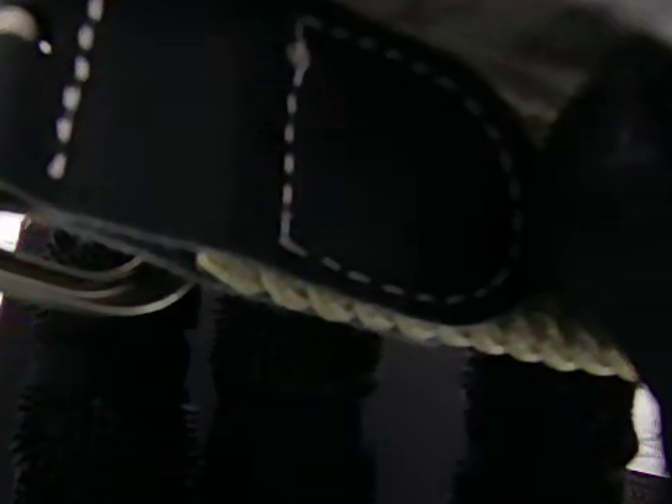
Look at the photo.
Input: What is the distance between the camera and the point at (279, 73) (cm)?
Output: 8.0 cm.
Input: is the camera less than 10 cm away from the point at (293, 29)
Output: Yes.
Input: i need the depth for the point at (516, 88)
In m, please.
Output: 0.100 m.
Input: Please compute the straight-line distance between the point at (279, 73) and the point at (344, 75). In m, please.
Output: 0.008 m.
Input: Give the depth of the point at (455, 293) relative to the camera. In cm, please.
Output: 8.4 cm.
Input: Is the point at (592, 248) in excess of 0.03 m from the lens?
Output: Yes.
